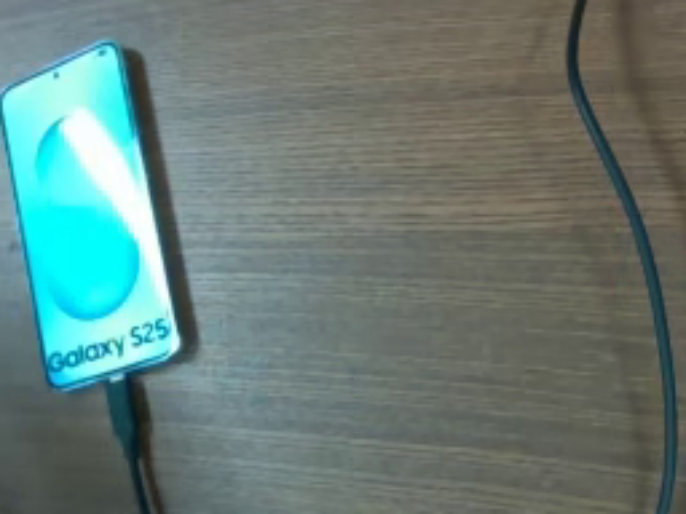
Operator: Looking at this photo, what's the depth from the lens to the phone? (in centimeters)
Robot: ~38.5 centimeters
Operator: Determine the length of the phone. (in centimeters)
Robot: ~14.3 centimeters
